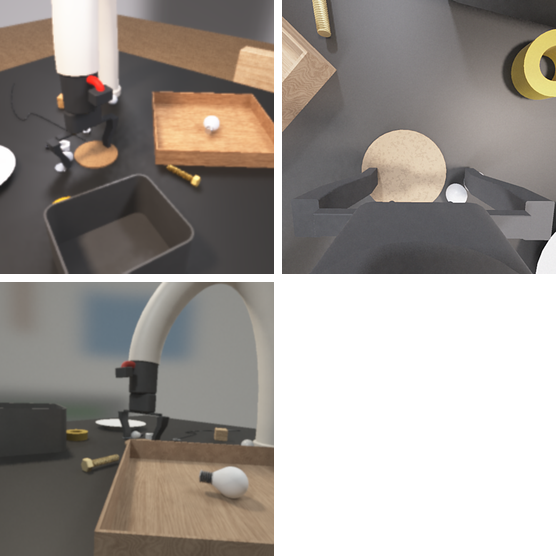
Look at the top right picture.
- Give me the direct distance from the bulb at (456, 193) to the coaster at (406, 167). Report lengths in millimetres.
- 60 millimetres
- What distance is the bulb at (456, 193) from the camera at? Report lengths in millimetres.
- 143 millimetres
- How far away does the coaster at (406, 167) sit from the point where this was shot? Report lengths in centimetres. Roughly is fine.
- 16 centimetres
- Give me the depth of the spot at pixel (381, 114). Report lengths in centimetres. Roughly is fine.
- 16 centimetres
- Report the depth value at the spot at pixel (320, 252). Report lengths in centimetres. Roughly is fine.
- 18 centimetres
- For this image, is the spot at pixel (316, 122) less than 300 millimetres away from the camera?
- yes
